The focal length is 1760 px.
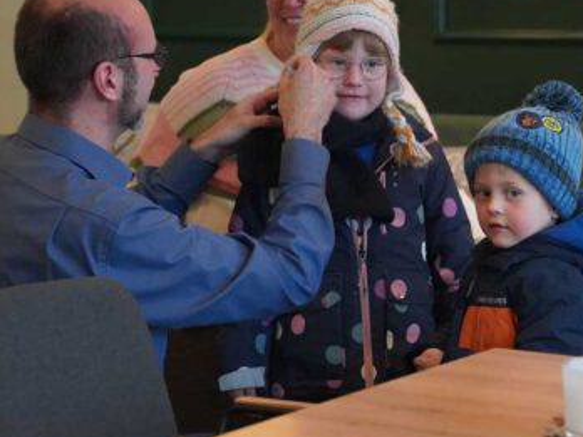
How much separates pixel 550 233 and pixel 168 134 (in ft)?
3.79

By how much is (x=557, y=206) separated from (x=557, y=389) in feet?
2.17

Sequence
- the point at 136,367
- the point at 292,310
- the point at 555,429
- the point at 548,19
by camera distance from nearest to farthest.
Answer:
the point at 555,429
the point at 136,367
the point at 292,310
the point at 548,19

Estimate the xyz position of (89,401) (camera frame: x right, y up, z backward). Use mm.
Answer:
(-278, -252, -2452)

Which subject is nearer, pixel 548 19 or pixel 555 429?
pixel 555 429

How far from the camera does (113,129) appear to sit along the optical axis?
2820 millimetres

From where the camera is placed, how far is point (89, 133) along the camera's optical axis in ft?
9.14

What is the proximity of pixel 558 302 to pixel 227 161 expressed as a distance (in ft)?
2.88

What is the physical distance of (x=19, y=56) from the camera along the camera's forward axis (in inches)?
111

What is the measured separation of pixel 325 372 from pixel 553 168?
59cm

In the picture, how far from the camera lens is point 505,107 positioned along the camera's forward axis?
6.40 meters

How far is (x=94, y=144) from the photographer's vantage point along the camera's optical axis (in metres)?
2.77

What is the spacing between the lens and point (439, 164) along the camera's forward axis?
3292 mm

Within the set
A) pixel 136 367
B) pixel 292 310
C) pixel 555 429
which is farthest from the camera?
pixel 292 310

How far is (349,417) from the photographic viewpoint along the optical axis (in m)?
2.16

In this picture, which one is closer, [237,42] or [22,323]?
[22,323]

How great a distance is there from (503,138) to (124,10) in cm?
65

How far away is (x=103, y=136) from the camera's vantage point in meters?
2.80

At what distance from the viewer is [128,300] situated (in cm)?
251

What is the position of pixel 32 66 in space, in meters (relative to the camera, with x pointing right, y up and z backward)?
(-0.41, 0.24, -2.80)

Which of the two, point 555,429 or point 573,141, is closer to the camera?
point 555,429

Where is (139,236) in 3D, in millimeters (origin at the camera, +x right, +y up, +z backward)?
(-227, -27, -2653)

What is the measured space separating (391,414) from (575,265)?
773 mm
